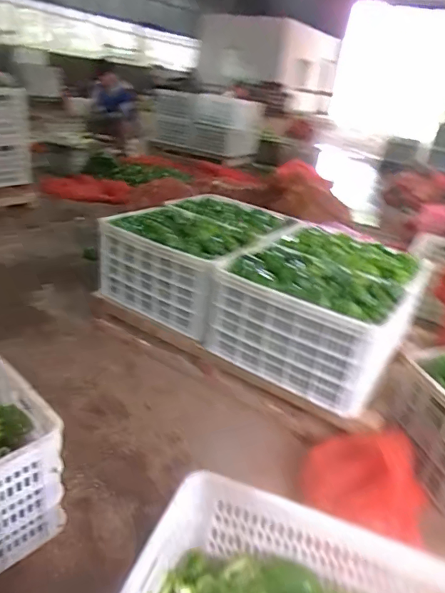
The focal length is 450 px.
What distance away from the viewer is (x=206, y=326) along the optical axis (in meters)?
1.39

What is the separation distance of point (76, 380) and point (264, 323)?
1.990 ft

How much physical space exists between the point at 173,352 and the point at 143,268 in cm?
29.7

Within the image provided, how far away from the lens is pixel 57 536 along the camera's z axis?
95.1cm

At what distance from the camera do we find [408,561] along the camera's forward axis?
0.73 m

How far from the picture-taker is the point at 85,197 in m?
2.79

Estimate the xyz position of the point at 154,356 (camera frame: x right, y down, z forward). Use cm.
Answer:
(-23.4, 20.4, 152.7)

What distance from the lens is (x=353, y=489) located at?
108.4 cm

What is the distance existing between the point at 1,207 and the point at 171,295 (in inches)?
54.74

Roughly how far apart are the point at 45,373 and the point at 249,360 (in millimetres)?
622

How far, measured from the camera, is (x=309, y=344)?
1.18 metres

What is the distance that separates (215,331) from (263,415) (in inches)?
11.44

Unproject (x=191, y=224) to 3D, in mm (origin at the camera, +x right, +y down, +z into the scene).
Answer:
(-106, -247, 1523)

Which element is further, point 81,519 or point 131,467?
point 131,467

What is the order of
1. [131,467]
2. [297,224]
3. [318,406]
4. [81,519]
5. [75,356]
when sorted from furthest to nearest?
[297,224]
[75,356]
[318,406]
[131,467]
[81,519]

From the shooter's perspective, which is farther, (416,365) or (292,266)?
(292,266)

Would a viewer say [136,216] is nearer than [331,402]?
No

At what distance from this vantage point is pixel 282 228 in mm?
1683

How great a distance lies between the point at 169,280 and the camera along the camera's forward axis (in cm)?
140.6

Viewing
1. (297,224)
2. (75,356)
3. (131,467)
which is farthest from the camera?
(297,224)

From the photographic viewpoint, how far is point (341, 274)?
133.6cm

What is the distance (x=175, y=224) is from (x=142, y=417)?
0.64 m

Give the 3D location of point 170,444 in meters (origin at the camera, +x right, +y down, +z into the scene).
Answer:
(-0.141, 0.399, 1.201)
